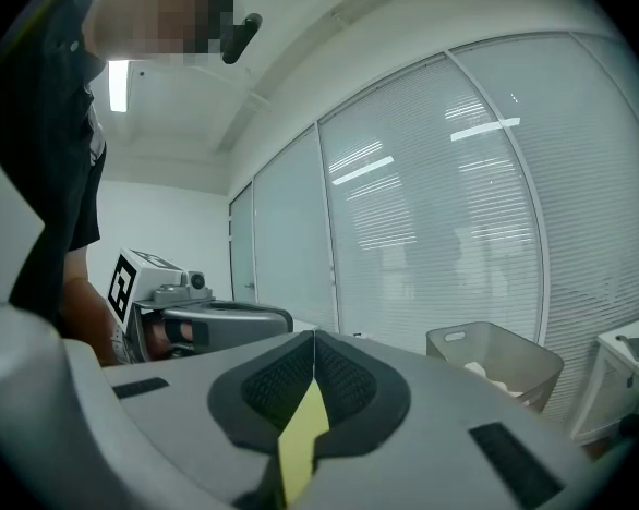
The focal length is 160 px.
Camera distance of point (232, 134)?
225 cm
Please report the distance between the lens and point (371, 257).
92 cm
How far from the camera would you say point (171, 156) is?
186 cm
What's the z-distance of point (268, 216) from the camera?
162 cm
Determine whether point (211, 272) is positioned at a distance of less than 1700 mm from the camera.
no
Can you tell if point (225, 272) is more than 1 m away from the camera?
yes
